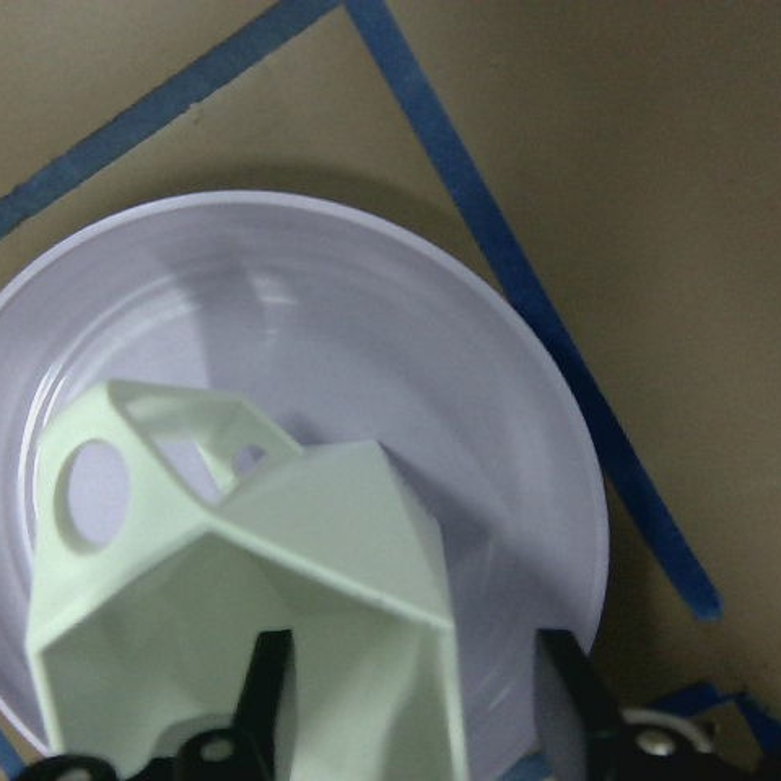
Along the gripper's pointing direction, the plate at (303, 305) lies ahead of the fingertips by 6.5cm.
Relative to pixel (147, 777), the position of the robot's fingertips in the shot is higher.
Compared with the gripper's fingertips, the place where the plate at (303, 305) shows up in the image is higher.
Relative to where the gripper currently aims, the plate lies 3.0cm to the left and 7.7cm up.
